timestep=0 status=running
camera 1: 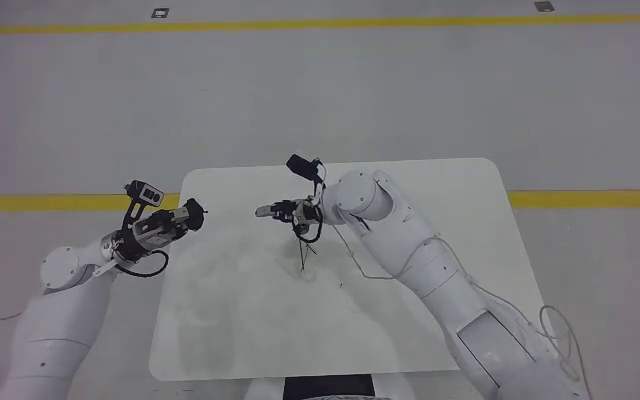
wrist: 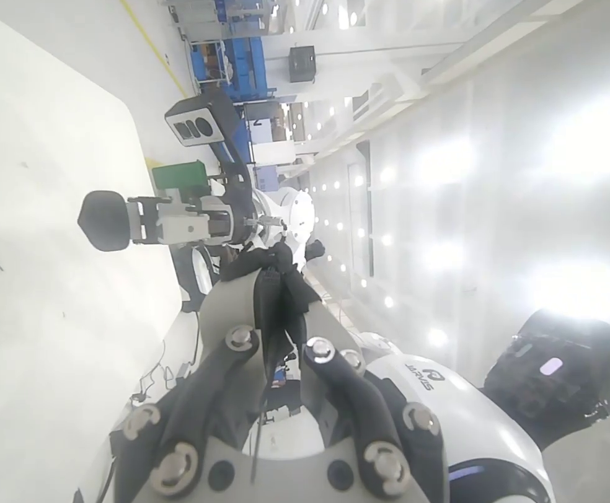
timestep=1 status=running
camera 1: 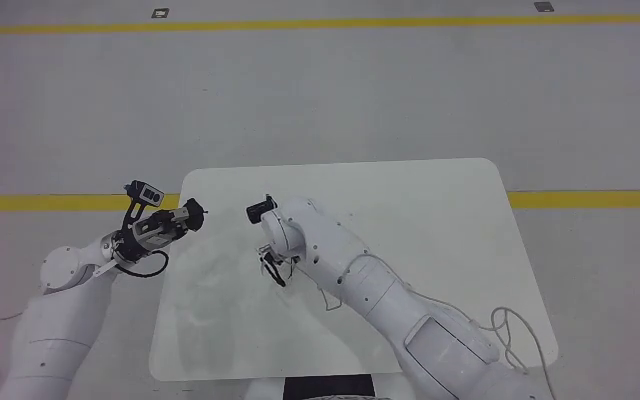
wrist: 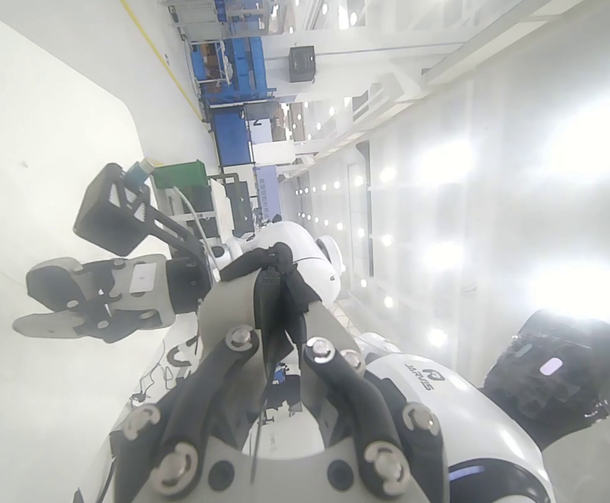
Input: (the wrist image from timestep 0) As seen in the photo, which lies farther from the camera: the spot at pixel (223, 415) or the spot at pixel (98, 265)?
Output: The spot at pixel (98, 265)
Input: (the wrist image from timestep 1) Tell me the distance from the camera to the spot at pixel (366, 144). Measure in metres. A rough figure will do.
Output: Approx. 6.2 m
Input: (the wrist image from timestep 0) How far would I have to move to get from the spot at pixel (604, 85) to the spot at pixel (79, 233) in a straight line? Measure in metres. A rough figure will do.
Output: Approx. 3.3 m
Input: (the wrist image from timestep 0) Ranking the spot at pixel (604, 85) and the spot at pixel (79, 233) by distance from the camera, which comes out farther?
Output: The spot at pixel (604, 85)
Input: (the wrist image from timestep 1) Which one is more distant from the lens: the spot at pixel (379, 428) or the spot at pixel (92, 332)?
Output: The spot at pixel (92, 332)
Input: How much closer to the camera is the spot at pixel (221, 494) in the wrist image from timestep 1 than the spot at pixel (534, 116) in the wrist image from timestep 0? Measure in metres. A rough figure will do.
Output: 2.7 m
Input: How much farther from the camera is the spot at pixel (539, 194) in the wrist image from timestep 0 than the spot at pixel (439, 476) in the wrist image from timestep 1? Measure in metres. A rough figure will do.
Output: 2.7 m
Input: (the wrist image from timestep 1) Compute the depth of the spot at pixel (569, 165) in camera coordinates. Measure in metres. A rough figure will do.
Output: Approx. 2.5 m
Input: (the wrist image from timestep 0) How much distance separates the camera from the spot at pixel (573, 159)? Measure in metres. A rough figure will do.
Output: Approx. 2.4 m
